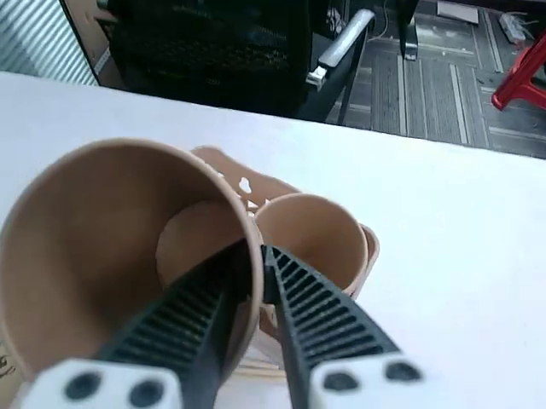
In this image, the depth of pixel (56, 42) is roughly 95.4cm.
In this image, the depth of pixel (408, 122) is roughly 150.2cm.
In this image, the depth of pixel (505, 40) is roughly 180.5cm.
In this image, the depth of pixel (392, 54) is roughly 173.8cm.
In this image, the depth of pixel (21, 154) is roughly 48.7cm.
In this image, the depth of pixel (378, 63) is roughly 169.9cm.
